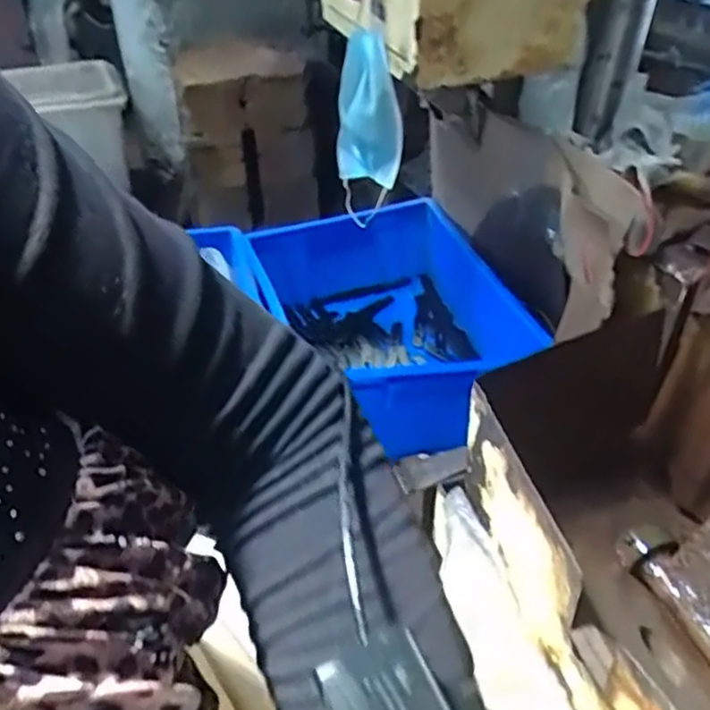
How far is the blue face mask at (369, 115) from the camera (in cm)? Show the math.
Edge pixels: (364, 29), (364, 228)
True span ~ 22.9 cm
Apparent span = 228 - 29 = 199 px
Focal length ~ 690 px
Distance = focal length * true span / apparent span = 690 * 22.9 / 199 = 79.4 cm
